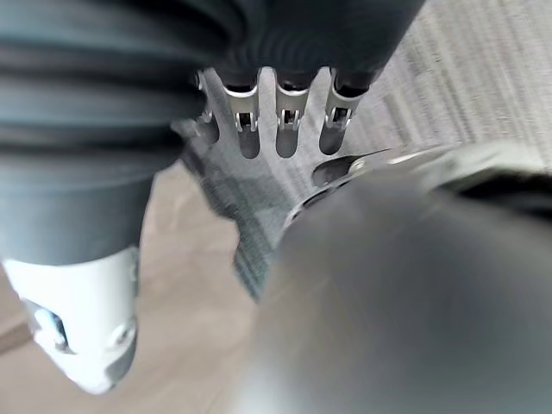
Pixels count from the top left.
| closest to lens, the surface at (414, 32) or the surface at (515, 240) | surface at (515, 240) |
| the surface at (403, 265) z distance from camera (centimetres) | 10.6 |
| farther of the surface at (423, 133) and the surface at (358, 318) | surface at (423, 133) |
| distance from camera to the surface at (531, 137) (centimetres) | 51.4 |
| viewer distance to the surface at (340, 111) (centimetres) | 12.1 |
